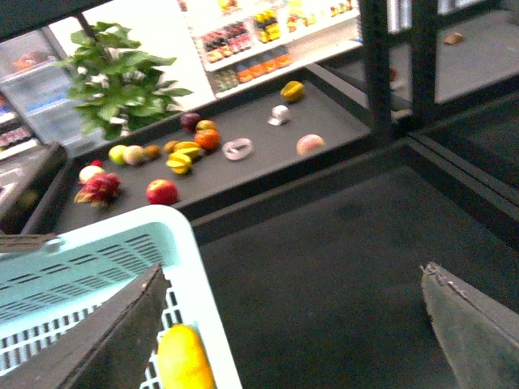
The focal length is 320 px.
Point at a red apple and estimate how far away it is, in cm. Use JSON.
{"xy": [160, 190], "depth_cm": 96.9}
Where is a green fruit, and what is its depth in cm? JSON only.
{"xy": [116, 153], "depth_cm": 133.6}
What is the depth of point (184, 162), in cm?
112.1
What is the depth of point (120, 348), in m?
0.07
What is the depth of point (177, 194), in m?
1.00
